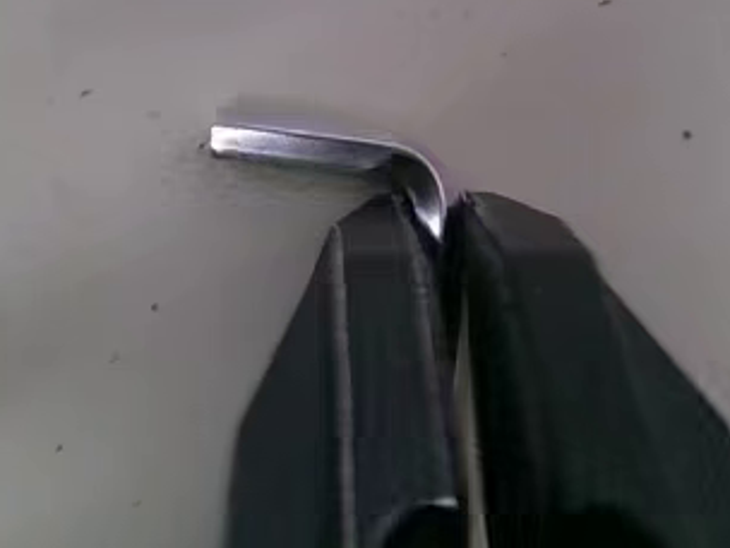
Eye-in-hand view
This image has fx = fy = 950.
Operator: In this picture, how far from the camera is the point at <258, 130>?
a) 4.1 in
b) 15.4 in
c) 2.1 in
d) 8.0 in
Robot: a
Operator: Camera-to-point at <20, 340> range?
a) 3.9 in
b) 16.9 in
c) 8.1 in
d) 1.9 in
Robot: a
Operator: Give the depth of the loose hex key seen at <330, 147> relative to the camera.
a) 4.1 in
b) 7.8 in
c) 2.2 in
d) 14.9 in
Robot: a
